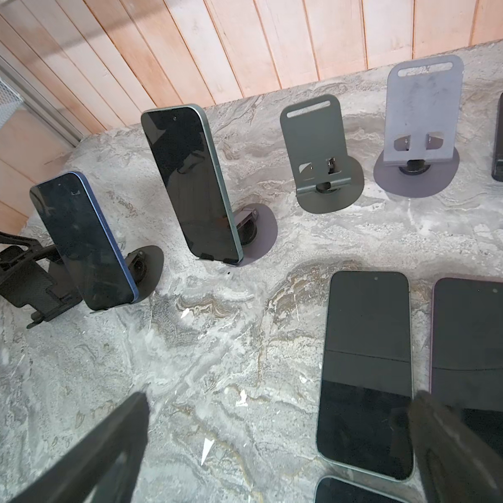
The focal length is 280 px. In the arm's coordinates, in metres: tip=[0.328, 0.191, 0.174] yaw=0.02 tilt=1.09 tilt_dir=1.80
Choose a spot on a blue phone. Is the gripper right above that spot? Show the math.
Blue phone: pixel (64, 200)
Where the gripper would land: (356, 431)
Gap right in the picture ≈ -0.264 m
Gap up in the picture ≈ 0.194 m
Picture right, in the arm's axes = (cos(yaw), sin(yaw)) = (cos(0.02), sin(0.02)) = (1.000, 0.020)
Picture up, in the arm's axes = (-sin(yaw), cos(yaw)) = (-0.020, 1.000)
Move = gap right · picture right + gap up · picture up = -0.264 · (1.000, 0.020) + 0.194 · (-0.020, 1.000) = (-0.268, 0.189) m
Goal = tip + move = (0.328, 0.191) + (-0.268, 0.189) = (0.060, 0.380) m
Length of the move = √((-0.268)² + 0.189²) = 0.328 m
Lined up (within 0.02 m)? 0.328 ≥ 0.02, so no
